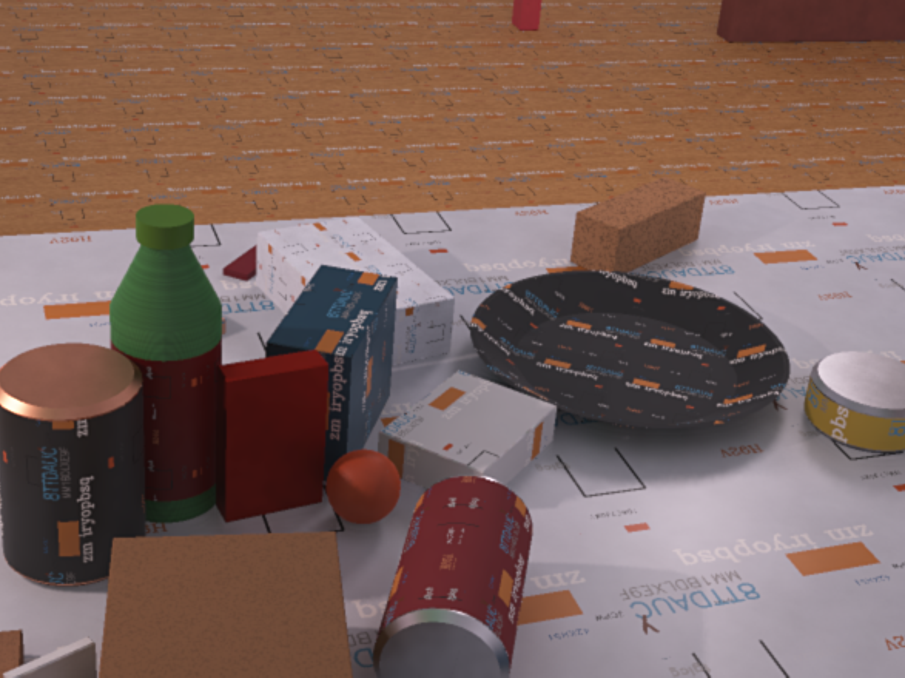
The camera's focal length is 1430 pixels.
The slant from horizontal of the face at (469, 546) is 7°.
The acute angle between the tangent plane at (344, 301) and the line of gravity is 90°.
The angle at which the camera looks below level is 29°.
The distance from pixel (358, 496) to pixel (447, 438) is 3.3 inches.
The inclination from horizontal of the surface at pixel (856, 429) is 90°.
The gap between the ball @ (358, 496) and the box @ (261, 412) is 0.2 inches.
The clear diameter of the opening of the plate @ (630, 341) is 8.6 inches.
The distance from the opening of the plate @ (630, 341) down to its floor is 0.8 inches.
